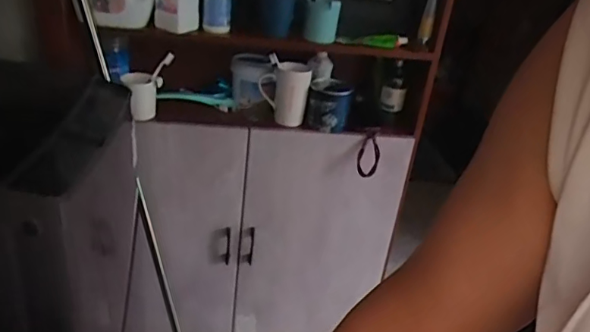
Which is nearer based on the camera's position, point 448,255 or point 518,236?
point 518,236

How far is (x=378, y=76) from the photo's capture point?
1395 millimetres

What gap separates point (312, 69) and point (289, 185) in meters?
0.31

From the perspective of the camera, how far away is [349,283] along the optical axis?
157.2cm

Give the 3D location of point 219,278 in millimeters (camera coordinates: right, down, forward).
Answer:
(-214, 319, 1491)

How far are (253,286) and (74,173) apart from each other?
0.77 metres

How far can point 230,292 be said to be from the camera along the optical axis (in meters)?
1.52

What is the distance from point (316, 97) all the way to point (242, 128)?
0.21m

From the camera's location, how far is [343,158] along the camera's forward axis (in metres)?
1.35

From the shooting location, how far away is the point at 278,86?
1.33 m

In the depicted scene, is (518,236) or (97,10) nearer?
(518,236)

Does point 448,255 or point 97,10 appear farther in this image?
point 97,10

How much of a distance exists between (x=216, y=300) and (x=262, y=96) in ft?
1.98

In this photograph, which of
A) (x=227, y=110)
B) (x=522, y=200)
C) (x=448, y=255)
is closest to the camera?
(x=522, y=200)

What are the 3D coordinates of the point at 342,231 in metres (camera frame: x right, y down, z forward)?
(0.132, 0.183, 1.466)

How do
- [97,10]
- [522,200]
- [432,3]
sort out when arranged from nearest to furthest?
[522,200] < [97,10] < [432,3]

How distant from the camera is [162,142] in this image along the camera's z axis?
1.25 m

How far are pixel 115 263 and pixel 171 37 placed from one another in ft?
2.27

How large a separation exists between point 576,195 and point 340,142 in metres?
1.11

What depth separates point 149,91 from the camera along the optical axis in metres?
1.27

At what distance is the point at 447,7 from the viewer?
1.25 meters

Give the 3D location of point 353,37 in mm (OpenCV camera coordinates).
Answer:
(142, -311, 1276)

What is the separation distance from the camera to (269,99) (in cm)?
140.1
